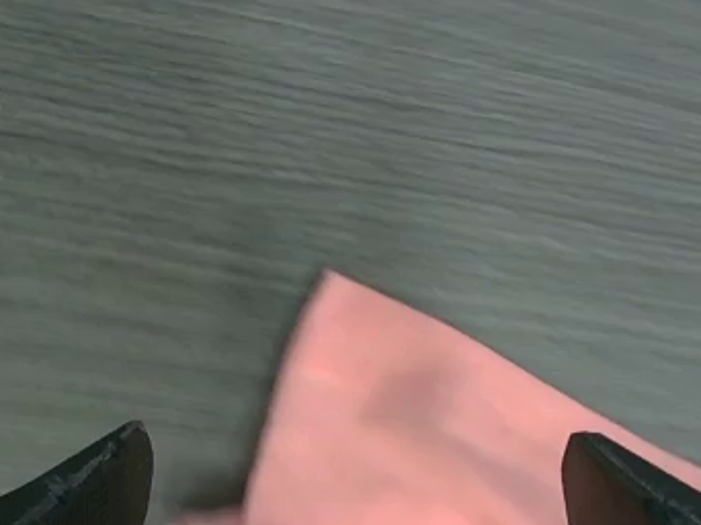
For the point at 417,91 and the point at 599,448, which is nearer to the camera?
the point at 599,448

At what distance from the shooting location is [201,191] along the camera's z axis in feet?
0.733

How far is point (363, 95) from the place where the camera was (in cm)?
23.3

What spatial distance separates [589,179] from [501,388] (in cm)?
6.9

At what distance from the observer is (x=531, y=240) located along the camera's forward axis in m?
0.243

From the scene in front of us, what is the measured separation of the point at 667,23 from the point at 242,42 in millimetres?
131

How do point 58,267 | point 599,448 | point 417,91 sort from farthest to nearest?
point 417,91
point 58,267
point 599,448

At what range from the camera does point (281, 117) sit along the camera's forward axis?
0.228 metres

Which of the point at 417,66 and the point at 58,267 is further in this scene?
the point at 417,66

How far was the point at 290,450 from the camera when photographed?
227 mm

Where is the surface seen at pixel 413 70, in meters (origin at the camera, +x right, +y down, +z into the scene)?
(0.018, -0.054, 0.236)

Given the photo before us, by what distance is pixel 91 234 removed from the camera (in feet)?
0.712

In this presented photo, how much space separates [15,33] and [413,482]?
0.533 ft

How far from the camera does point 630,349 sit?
9.82 inches

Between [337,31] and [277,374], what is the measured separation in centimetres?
9.7

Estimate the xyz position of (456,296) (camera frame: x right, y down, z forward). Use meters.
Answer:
(0.031, 0.010, 0.238)

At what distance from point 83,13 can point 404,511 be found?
6.42 inches

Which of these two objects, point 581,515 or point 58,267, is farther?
point 58,267

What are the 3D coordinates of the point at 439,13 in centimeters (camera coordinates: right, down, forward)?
(2.6, -7.1, 23.8)

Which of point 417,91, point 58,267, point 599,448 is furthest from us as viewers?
point 417,91

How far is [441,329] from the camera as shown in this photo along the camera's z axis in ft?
0.774

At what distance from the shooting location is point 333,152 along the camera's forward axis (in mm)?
231

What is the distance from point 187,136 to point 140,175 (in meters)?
0.016
